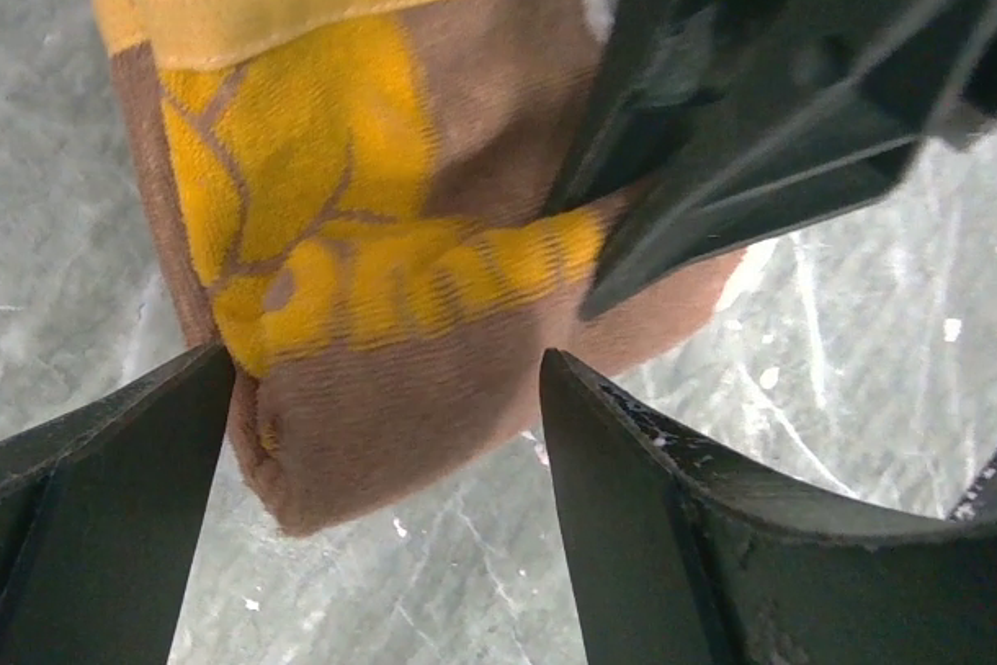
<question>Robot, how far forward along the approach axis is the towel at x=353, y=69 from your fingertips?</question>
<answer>about 6.5 centimetres</answer>
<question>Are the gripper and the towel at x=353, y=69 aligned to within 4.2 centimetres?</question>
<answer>yes</answer>
